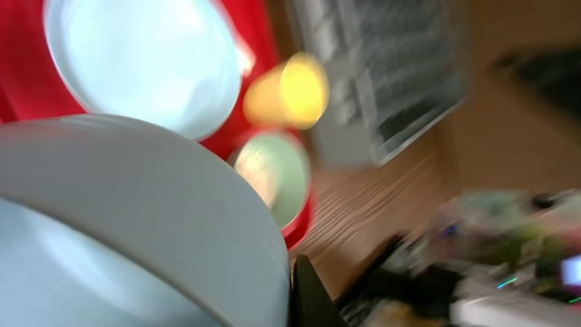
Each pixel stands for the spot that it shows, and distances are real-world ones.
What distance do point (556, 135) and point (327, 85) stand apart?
64.7 centimetres

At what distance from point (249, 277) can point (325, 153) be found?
42.4 cm

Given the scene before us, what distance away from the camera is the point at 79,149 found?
0.06 meters

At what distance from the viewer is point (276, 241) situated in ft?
0.27

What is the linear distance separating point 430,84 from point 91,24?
22.10 inches

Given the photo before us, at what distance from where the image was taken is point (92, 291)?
11.0 cm

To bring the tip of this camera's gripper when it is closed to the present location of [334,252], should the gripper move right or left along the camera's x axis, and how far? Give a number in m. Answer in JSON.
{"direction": "right", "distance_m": 0.074}

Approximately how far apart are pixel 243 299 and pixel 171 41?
314 mm

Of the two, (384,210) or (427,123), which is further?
(384,210)

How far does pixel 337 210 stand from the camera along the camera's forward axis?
502mm

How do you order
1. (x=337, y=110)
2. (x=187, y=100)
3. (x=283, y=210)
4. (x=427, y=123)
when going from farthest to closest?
(x=427, y=123) > (x=337, y=110) > (x=283, y=210) > (x=187, y=100)

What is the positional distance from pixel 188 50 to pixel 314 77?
14.2 centimetres

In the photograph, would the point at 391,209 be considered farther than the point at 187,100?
Yes

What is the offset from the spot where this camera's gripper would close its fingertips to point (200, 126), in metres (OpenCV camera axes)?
(-0.096, -0.074, 0.221)

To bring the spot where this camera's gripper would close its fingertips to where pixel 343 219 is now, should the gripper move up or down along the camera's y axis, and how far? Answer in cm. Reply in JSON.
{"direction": "down", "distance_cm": 6.2}

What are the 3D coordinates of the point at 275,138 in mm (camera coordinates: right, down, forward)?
(-19, -33, 372)

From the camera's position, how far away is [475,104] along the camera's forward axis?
784mm

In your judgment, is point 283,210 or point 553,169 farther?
point 553,169

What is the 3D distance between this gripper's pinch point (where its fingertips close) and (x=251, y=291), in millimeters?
35

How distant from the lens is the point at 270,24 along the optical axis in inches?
15.90

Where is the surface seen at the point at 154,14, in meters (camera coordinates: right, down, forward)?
(-0.137, -0.151, 0.294)

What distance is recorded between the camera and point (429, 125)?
535 mm

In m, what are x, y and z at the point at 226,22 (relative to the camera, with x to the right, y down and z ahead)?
(-0.075, -0.165, 0.340)

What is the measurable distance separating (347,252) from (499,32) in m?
0.62

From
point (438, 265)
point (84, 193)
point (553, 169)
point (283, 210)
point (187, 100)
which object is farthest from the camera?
point (553, 169)

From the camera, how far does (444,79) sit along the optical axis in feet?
2.07

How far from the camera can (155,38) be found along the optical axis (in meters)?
0.29
